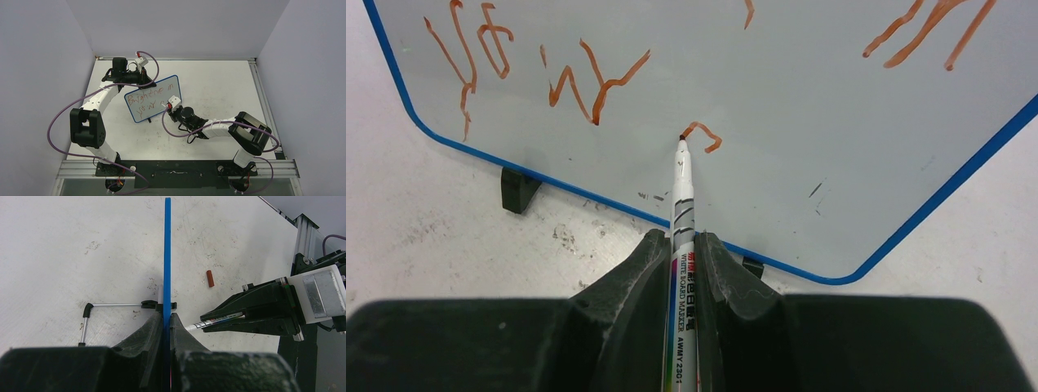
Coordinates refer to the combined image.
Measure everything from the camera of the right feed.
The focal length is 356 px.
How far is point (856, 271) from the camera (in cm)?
20.7
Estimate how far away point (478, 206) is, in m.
0.233
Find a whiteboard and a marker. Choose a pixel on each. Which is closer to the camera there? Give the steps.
Whiteboard: pixel (835, 163), depth: about 16.5 cm
Marker: pixel (683, 212), depth: about 14.4 cm
Depths: 14.4 < 16.5
Answer: marker
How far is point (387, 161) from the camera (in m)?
0.237
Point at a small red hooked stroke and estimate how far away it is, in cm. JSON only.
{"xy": [718, 141], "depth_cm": 17.2}
